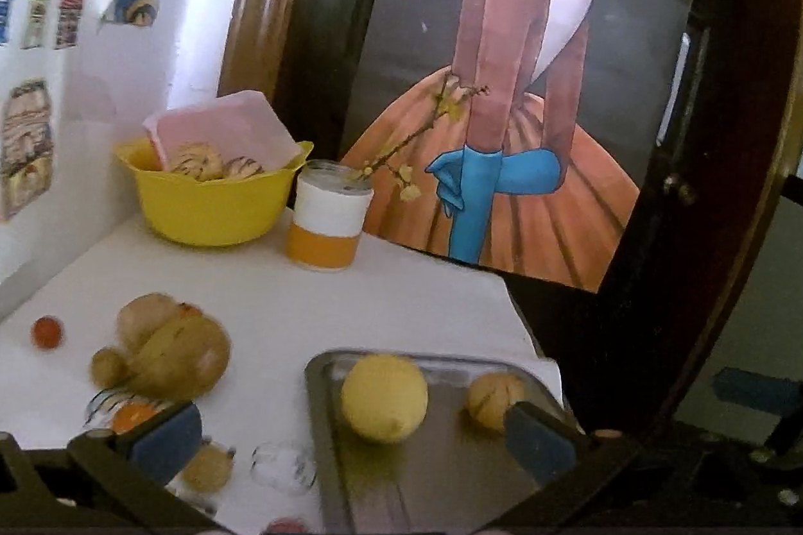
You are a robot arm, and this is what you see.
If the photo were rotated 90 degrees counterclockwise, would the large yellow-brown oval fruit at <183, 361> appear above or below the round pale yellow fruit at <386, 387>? below
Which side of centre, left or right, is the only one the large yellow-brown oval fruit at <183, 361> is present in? left
